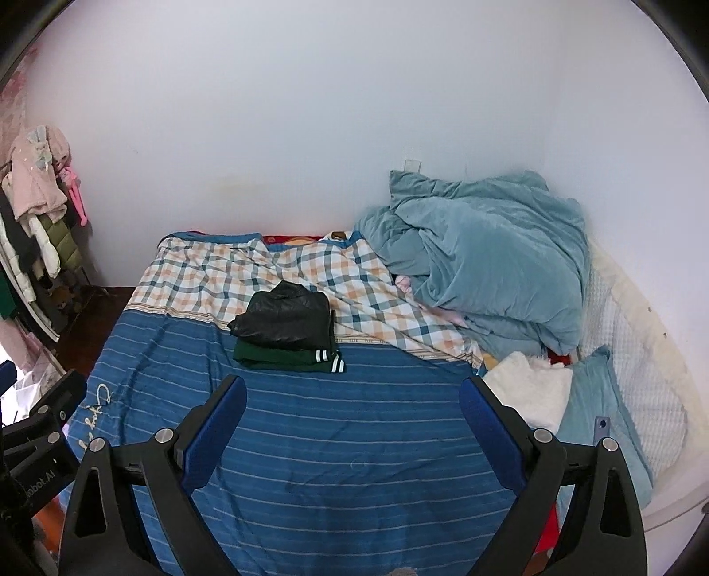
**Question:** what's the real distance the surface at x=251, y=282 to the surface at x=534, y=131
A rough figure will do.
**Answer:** 142 cm

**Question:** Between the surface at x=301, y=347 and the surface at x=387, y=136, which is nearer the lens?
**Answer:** The surface at x=301, y=347

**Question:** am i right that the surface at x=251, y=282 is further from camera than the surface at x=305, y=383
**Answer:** Yep

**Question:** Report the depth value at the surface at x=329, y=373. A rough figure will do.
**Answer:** 80 cm

